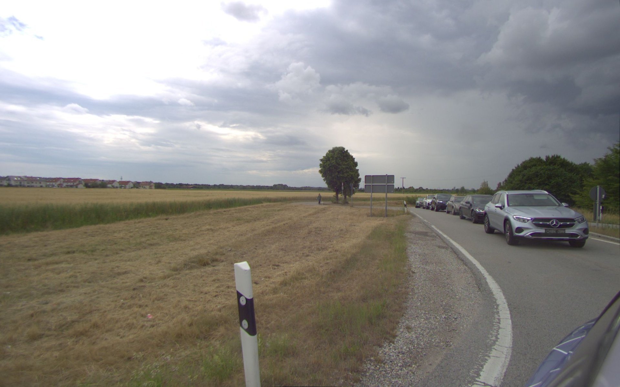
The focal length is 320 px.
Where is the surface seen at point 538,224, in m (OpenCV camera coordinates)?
(6.47, 0.94, 8.94)

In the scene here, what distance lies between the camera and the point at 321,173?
47966mm

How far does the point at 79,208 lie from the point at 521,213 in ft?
57.5

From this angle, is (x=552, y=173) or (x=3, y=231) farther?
(x=552, y=173)

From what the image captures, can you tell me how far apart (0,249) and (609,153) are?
38365 mm

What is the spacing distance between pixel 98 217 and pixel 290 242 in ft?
38.1

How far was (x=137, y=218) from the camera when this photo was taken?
17614 mm

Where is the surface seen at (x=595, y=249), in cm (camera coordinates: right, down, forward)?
(767, 152, 848)

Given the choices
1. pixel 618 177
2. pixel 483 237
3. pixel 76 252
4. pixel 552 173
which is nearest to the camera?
pixel 76 252

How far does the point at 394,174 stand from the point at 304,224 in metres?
9.79

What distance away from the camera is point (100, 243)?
380 inches

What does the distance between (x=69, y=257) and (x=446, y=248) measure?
380 inches

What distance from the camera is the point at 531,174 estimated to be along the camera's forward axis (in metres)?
44.3

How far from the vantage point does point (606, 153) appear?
88.8 ft

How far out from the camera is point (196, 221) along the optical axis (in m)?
16.3

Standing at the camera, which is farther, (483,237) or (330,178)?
(330,178)

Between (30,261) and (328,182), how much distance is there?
42452 millimetres

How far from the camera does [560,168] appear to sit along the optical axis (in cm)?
4877

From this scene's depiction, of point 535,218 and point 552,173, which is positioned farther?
point 552,173

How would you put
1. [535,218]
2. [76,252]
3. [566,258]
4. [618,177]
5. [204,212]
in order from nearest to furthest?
[566,258] → [76,252] → [535,218] → [204,212] → [618,177]

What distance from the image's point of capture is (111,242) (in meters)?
9.93

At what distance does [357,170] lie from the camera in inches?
2116

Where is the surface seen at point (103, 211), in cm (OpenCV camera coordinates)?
(-1031, 107, 1636)
